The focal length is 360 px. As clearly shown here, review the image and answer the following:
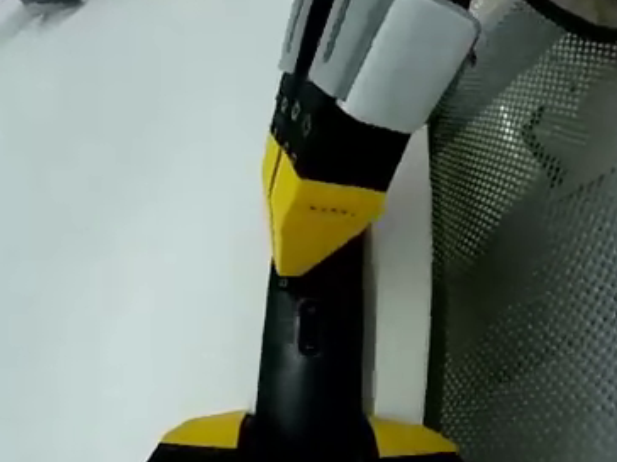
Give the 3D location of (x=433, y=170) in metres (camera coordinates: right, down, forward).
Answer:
(0.070, -0.035, 0.192)

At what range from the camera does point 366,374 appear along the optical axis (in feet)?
0.430

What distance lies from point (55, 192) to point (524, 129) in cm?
26.4

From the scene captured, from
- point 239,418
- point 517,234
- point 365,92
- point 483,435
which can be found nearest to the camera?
point 365,92

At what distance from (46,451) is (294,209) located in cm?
15.8

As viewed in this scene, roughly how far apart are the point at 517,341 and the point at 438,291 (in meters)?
0.045

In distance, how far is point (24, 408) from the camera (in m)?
0.116

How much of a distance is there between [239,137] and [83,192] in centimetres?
9.8

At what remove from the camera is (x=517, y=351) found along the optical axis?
0.401 ft

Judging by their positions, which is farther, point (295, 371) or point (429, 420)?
point (429, 420)

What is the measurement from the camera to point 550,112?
0.443 ft

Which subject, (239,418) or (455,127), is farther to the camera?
(455,127)

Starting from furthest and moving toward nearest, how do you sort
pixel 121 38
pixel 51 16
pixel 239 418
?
pixel 51 16
pixel 121 38
pixel 239 418

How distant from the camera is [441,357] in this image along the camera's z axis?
0.140 meters

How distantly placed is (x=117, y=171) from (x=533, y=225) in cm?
21.6

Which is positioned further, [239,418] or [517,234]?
[517,234]

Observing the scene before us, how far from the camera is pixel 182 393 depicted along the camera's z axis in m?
0.128

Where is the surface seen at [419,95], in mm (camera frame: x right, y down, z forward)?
(23, -28, 69)

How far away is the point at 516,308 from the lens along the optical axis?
5.10 inches

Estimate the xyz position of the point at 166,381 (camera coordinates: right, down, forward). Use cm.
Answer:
(-5.8, 6.2, 13.0)

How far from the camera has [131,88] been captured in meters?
0.226

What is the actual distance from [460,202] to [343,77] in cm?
12.4

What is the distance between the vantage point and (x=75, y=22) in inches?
12.33
